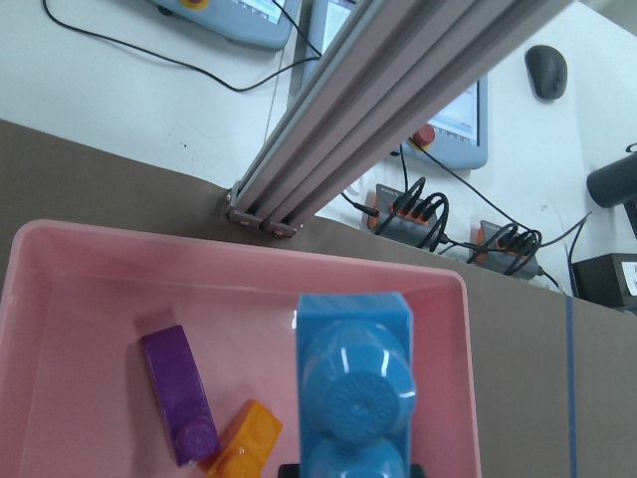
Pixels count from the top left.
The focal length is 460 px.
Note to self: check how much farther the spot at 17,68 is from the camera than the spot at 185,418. Roughly 16.2 cm.
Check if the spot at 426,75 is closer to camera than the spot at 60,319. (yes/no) yes
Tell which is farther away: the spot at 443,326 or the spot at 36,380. The spot at 443,326 lies farther out.
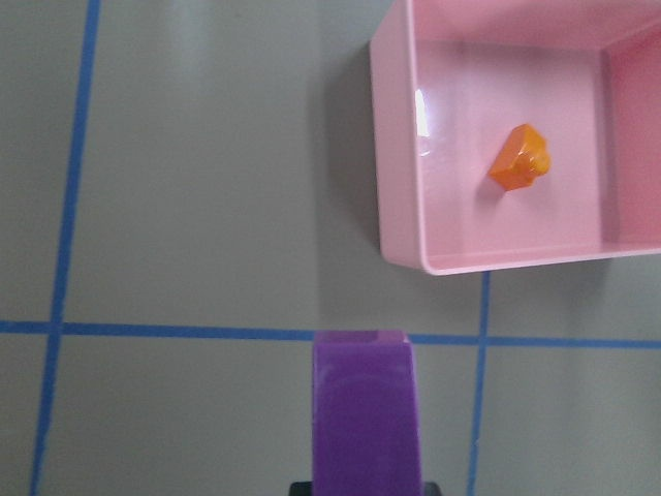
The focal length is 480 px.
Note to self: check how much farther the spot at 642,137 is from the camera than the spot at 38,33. Roughly 14.2 cm.
